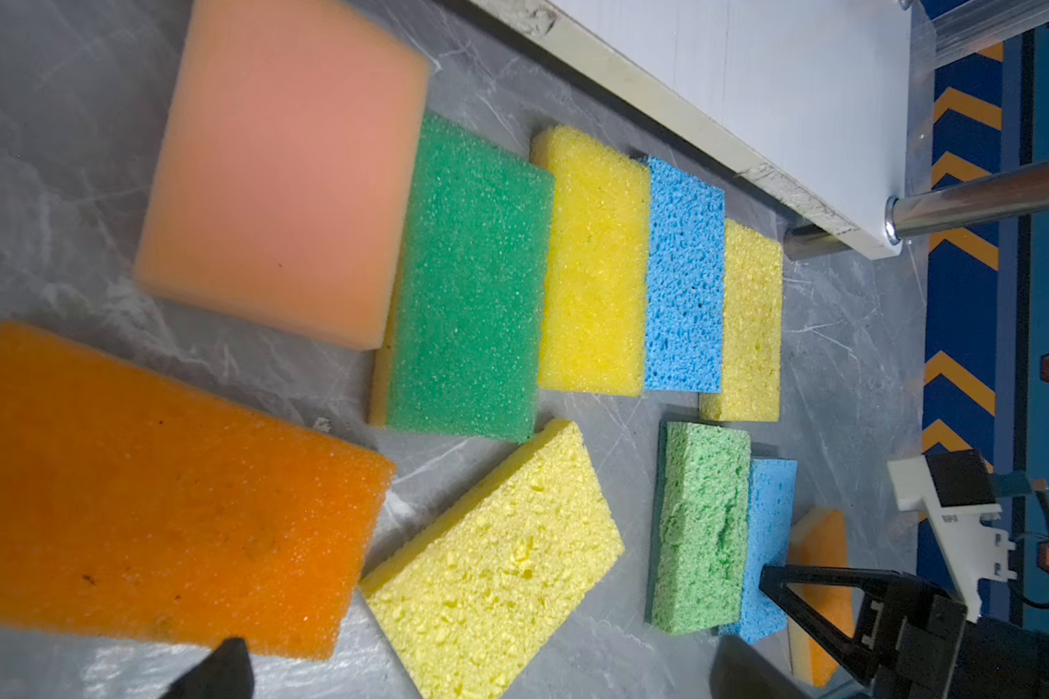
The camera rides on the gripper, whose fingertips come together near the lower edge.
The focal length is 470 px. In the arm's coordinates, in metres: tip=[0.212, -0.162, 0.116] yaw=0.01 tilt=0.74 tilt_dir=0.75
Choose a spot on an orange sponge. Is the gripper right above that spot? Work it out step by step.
Orange sponge: pixel (119, 493)
Spot straight below the gripper: (342, 555)
Offset right in the image: about -0.062 m
Offset up in the image: about 0.027 m
Image right, in the arm's axes = (cos(yaw), sin(yaw)) = (cos(0.01), sin(0.01)) = (1.000, 0.010)
Image up, in the arm's axes = (-sin(yaw), cos(yaw)) = (-0.010, 1.000)
Move = offset right * image right + offset up * image up = -0.062 * (1.000, 0.010) + 0.027 * (-0.010, 1.000) = (-0.062, 0.026) m
Target = tip + move = (0.212, -0.162) + (-0.062, 0.026) = (0.150, -0.136) m
Distance to move = sqrt((-0.062)^2 + 0.026^2) = 0.067 m
Lined up (within 0.02 m)? 0.067 >= 0.02, so no
